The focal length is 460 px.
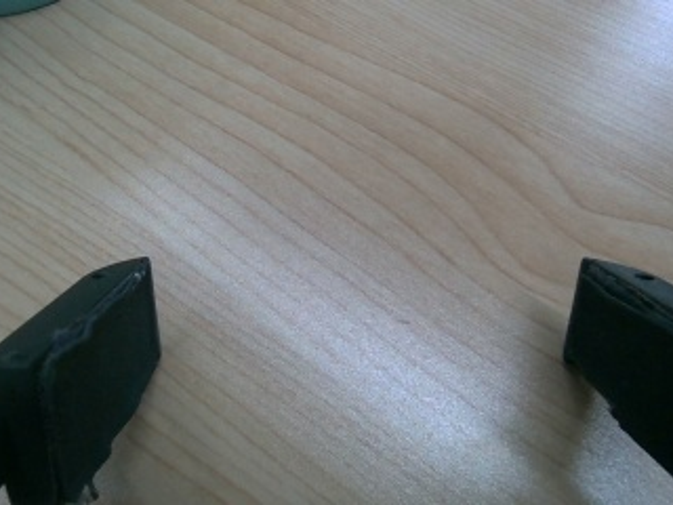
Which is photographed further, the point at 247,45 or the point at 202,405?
the point at 247,45

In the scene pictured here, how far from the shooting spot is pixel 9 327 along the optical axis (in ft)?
0.33

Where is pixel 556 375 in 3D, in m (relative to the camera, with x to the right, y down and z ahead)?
(0.047, 0.026, 0.099)

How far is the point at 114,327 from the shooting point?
2.77 inches

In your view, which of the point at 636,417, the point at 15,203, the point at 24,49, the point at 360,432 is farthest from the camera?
the point at 24,49

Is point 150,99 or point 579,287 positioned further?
point 150,99

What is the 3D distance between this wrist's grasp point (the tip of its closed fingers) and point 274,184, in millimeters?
33

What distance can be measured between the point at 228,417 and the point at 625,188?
4.49 inches

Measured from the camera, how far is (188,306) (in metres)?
0.10

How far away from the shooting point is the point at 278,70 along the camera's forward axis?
0.14 metres

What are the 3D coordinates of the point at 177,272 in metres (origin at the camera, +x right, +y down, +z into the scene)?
(-0.038, 0.005, 0.107)

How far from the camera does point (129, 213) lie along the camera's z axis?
0.375ft

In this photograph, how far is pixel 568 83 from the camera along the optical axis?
5.50 inches

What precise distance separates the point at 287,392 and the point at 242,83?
3.62 inches

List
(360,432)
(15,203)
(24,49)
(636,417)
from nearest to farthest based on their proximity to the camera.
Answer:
(636,417)
(360,432)
(15,203)
(24,49)

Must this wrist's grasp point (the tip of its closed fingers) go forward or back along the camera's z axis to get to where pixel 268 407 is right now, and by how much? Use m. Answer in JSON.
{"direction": "back", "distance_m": 0.019}

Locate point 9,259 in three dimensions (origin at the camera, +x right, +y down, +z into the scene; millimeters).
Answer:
(-79, 2, 108)

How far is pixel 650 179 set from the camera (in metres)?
0.12

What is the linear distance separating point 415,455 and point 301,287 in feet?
0.14

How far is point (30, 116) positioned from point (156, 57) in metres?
0.04

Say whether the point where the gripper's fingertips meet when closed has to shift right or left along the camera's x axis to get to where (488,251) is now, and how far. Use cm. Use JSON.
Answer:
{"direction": "right", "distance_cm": 3.2}

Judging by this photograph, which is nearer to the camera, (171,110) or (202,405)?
(202,405)

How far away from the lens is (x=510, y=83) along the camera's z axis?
0.14m

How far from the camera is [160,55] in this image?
141mm

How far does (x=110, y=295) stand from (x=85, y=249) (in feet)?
0.16

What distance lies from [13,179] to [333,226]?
0.09 meters

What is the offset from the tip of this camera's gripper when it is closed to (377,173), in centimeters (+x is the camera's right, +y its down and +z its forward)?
(0.6, -2.7, 0.9)
